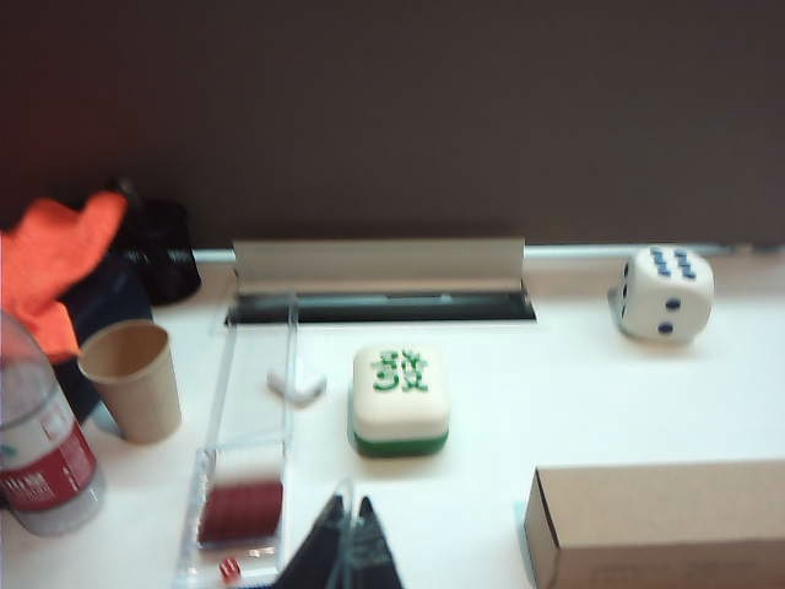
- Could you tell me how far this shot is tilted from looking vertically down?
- 54°
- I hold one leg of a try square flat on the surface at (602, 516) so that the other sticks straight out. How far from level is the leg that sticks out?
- 89°
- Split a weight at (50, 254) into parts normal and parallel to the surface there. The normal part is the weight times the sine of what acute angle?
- 80°
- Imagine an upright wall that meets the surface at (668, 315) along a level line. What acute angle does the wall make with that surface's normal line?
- 89°
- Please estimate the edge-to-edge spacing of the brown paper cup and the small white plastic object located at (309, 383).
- 8 centimeters
